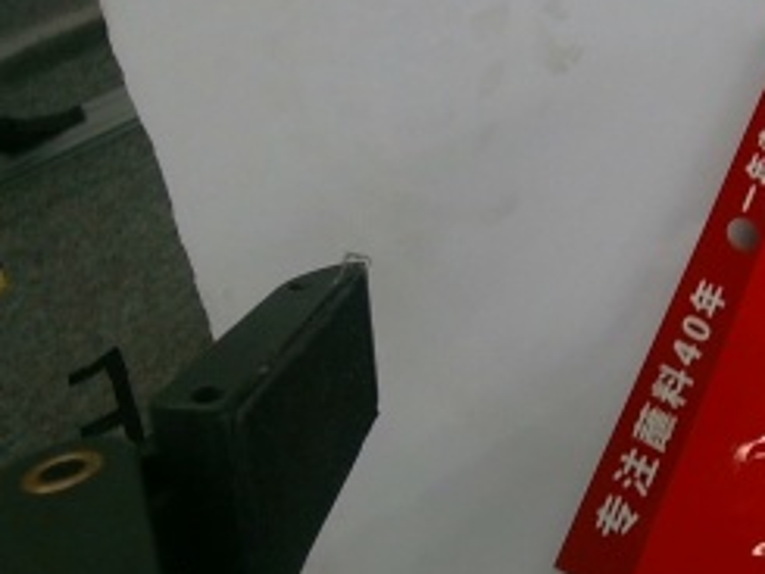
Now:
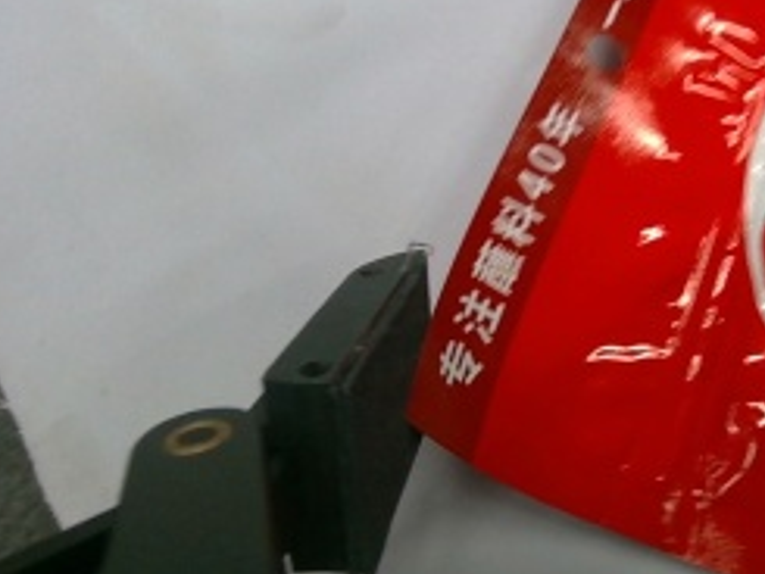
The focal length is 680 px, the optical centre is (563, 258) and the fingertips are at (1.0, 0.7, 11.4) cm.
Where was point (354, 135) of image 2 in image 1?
[530, 308]
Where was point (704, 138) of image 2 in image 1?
out of view
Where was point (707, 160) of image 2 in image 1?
out of view
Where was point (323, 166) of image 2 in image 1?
[505, 335]
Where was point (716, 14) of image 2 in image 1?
out of view
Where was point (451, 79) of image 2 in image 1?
[611, 260]
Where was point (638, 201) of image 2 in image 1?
out of view
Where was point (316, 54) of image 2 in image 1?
[497, 237]
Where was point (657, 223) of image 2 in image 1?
out of view
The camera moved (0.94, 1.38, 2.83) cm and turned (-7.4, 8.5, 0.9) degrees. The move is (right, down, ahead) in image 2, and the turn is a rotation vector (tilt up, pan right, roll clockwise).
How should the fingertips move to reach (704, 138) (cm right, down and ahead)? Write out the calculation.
In image 1: out of view, so can't triangulate
Depth by eye ≈ 12.8 cm
Right of the camera = (x - centre x) * depth / focal length = (704 - 563) * 12.8 / 680 = 2.7 cm
Down from the camera = (y - centre y) * depth / focal length = (138 - 258) * 12.8 / 680 = -2.3 cm
Offset = (right, down, depth) - fingertips = (2.7, -2.3, 12.8) - (1.0, 0.7, 11.4) = (1.7, -3.0, 1.4) cm
Between the fingers? no
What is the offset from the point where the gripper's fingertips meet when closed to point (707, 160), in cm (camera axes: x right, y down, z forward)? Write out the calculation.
In image 1: out of view, so can't triangulate
Depth by eye ≈ 12.7 cm
Right of the camera = (x - centre x) * depth / focal length = (707 - 563) * 12.7 / 680 = 2.7 cm
Down from the camera = (y - centre y) * depth / focal length = (160 - 258) * 12.7 / 680 = -1.8 cm
Offset = (right, down, depth) - fingertips = (2.7, -1.8, 12.7) - (1.0, 0.7, 11.4) = (1.7, -2.5, 1.3) cm
Between the fingers? no
